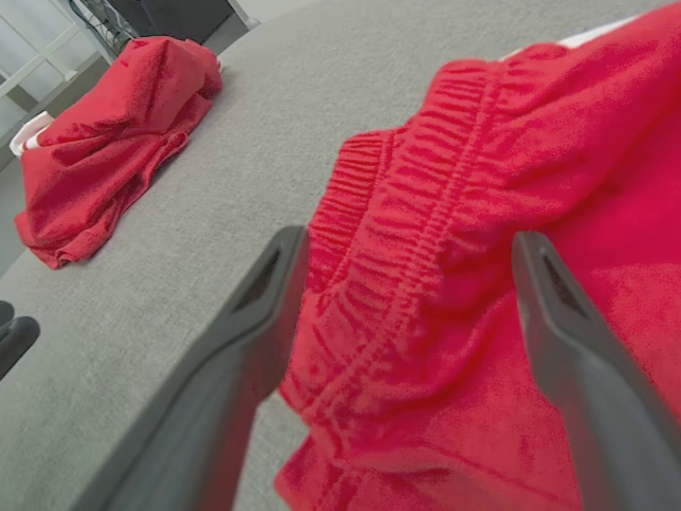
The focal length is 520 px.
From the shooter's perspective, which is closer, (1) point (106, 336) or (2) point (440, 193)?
(2) point (440, 193)

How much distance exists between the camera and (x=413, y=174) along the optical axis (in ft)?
0.373

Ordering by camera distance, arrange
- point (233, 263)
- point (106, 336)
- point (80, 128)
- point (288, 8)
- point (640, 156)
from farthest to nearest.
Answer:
1. point (288, 8)
2. point (80, 128)
3. point (106, 336)
4. point (233, 263)
5. point (640, 156)

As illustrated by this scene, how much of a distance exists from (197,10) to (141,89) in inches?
68.16

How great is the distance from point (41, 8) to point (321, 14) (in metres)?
2.410

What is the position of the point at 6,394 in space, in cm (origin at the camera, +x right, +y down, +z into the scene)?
(-16.4, 6.8, 28.6)

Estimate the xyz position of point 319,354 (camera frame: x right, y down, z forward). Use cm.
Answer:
(-0.4, 2.2, 12.0)

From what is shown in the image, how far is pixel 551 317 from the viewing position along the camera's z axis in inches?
3.12

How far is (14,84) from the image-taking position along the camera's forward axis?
7.669 ft

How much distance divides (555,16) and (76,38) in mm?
2655

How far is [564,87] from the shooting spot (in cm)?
10.4

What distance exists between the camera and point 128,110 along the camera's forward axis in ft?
1.138

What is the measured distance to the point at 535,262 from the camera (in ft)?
0.297

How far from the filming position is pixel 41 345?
0.296 meters

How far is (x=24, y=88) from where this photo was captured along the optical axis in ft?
7.804

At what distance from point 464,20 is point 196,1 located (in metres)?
1.839

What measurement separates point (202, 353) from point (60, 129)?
1.082 ft

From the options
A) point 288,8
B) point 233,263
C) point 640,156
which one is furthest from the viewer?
point 288,8

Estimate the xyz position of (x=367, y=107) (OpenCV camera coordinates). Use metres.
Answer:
(0.014, -0.077, 0.266)

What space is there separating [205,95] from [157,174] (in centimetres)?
8.4

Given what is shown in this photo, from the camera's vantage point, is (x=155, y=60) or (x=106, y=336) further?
(x=155, y=60)

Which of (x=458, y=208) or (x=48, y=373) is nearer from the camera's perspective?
(x=458, y=208)

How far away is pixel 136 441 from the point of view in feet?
0.224
